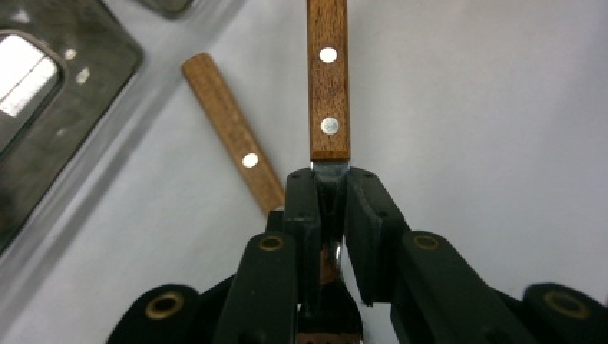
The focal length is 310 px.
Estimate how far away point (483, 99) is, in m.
0.15
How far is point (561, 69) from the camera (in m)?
0.15
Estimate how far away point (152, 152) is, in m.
0.15
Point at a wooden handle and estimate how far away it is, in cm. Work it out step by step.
Position in the image: (201, 72)
Endpoints: (223, 139), (247, 126)
Span in pixels = sqrt((247 - 223)^2 + (139 - 126)^2) = 27 px
Real span: about 1.2 cm
Distance from the camera = focal length * real span / span in pixels = 310 * 1.2 / 27 = 13.8 cm
